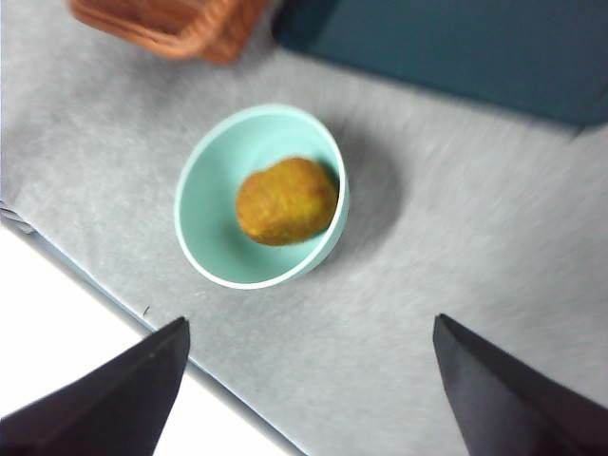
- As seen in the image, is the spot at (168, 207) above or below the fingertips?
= above
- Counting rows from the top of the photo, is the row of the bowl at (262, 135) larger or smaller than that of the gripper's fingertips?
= smaller
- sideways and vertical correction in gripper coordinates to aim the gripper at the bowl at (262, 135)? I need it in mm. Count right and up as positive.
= -35, 22
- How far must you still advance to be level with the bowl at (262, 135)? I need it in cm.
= 20
